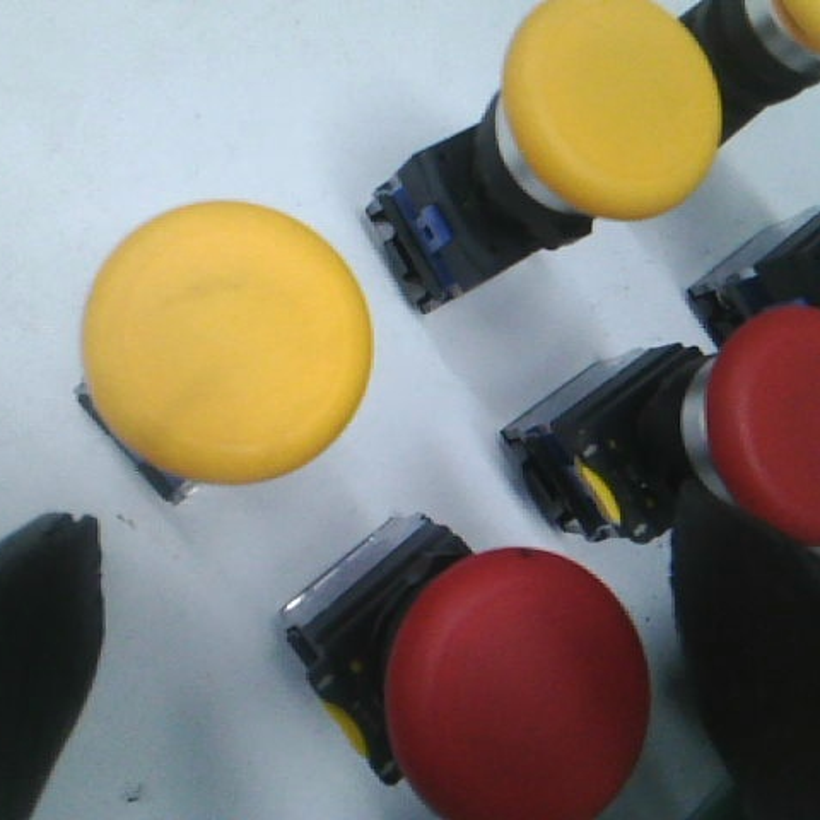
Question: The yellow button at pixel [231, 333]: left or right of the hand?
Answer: left

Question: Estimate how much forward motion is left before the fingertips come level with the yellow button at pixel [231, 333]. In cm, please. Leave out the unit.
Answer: 0.8

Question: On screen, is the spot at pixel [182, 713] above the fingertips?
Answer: no

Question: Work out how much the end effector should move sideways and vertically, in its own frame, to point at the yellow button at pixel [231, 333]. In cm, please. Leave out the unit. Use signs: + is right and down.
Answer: -2.0, -3.8

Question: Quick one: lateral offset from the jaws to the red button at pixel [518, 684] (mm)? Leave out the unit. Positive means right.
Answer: +18

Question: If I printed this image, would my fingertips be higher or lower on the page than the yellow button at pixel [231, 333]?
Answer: lower

